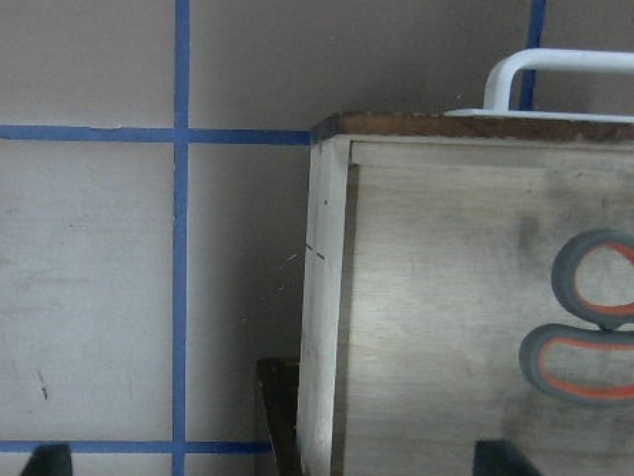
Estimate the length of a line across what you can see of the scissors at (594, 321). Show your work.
True size ≈ 9.9 cm
Opposite edges: (594, 230), (594, 404)
Apparent size = 404 − 230 = 174 px
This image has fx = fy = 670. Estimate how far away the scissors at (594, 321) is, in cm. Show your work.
Distance from the camera = focal length × true size ÷ apparent size = 670 × 9.9 ÷ 174 = 38.1 cm
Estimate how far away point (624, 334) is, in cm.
37.2
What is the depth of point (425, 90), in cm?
45.9
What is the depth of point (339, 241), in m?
0.333
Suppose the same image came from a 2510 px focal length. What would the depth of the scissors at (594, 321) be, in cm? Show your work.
Distance from the camera = focal length × true size ÷ apparent size = 2510 × 9.9 ÷ 174 = 142.8 cm
